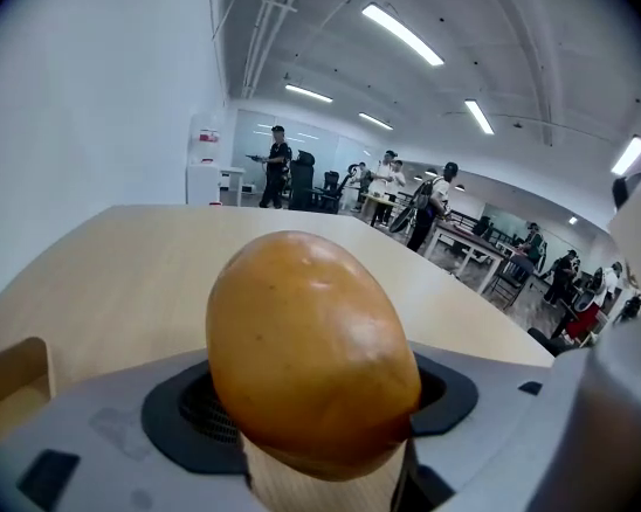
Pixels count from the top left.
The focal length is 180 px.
**Question:** For this image, is the point at x=268, y=131 less than 6m away from the camera?
**Answer:** Yes

**Question:** For this image, is the point at x=329, y=98 less than 2m away from the camera?
**Answer:** No

**Question:** For this image, is the point at x=222, y=103 less than 1m away from the camera?
**Answer:** No

**Question:** For this image, is the point at x=159, y=347 less than 0.08m away from the camera?
**Answer:** No

**Question:** For this image, is the point at x=241, y=120 less than 2m away from the camera?
**Answer:** No

